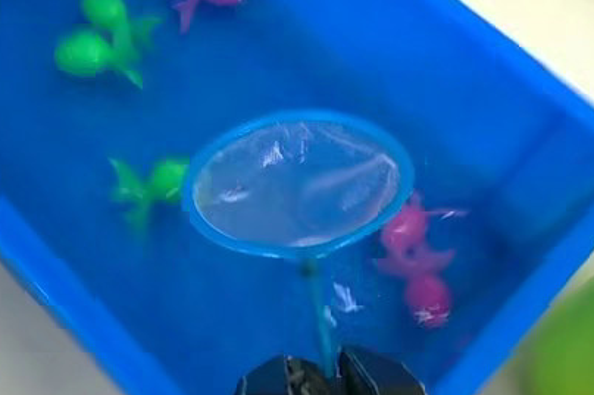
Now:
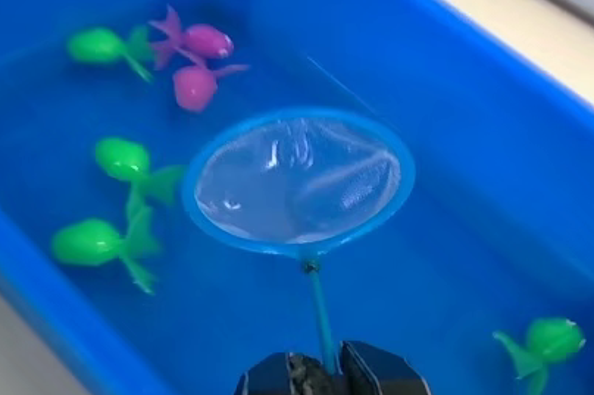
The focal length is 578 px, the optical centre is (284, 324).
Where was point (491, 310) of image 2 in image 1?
hidden
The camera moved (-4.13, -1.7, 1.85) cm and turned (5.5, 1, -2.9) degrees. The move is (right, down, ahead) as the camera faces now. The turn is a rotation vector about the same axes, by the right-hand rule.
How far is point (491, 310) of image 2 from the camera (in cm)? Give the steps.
Same point in image 1: hidden, so can't triangulate
Depth by eye ≈ 23.8 cm
